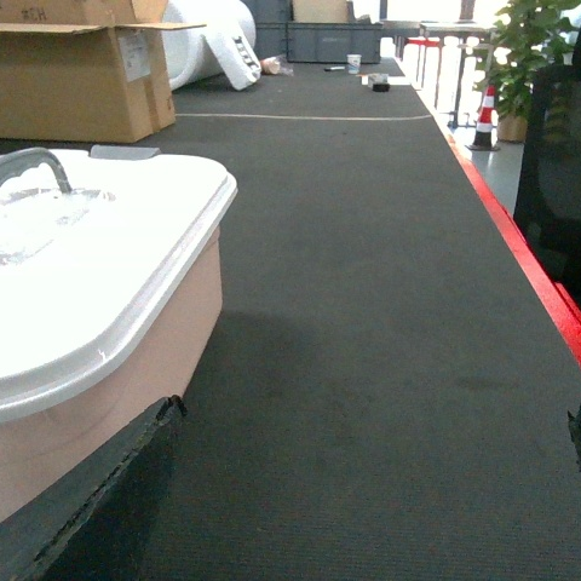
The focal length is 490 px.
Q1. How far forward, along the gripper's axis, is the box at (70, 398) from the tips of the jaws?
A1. 87 millimetres

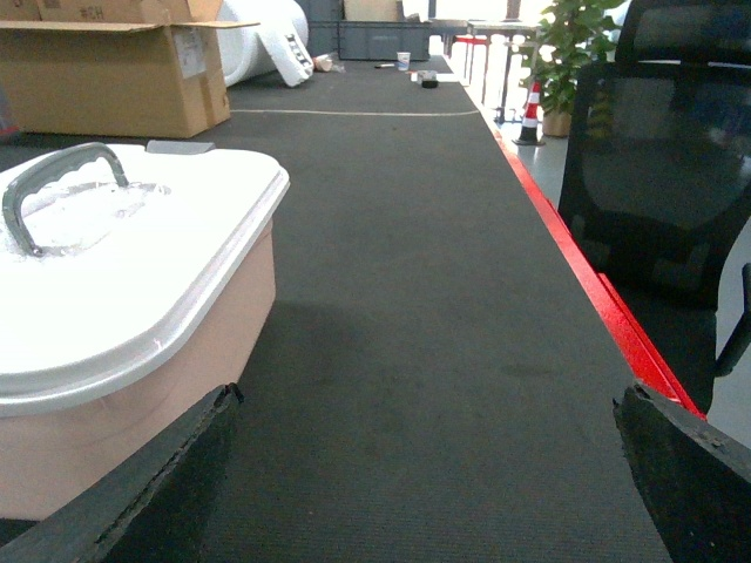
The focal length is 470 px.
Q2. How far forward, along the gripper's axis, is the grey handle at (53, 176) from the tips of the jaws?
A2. 242 millimetres

